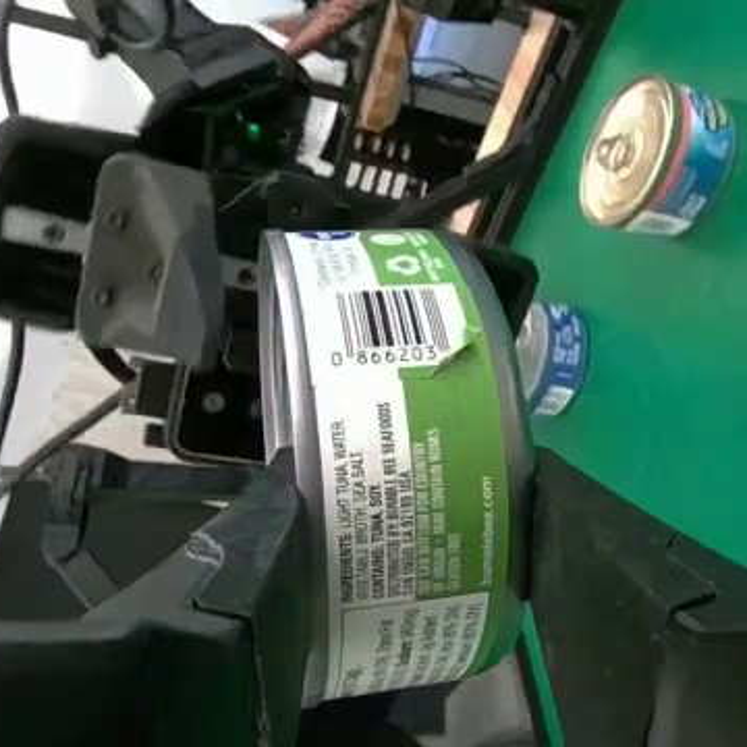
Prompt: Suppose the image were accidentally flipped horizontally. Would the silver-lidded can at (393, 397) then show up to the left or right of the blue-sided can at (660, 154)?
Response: Right

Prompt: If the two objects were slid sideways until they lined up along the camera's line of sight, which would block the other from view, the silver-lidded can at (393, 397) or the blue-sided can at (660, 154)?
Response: The silver-lidded can

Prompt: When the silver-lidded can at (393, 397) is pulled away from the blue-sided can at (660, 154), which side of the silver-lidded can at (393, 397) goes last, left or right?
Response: Right

